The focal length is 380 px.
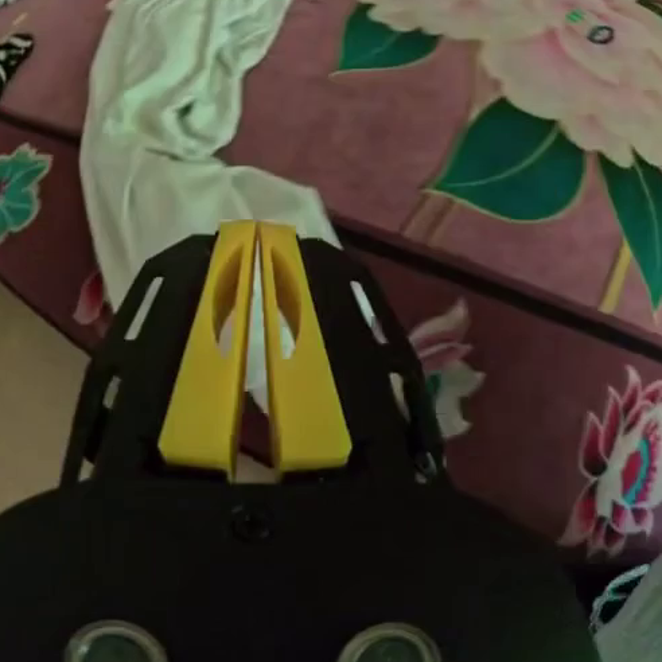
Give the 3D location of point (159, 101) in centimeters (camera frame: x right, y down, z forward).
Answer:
(-22.1, -29.3, 39.2)

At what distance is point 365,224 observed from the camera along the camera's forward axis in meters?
0.412

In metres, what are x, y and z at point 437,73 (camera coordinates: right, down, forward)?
(0.171, -0.353, 0.449)

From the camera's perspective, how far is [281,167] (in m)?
0.423

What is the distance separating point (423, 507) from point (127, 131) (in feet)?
1.662

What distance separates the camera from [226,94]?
42.2 cm

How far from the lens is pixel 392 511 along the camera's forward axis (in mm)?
59

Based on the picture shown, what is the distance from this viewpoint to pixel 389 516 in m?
0.059

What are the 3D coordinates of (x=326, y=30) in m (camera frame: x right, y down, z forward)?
(0.011, -0.466, 0.469)

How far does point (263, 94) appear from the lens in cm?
44.4

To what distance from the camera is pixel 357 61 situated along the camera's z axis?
1.494 ft

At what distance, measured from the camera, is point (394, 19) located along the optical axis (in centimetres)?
47.2

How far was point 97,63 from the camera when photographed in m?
0.405
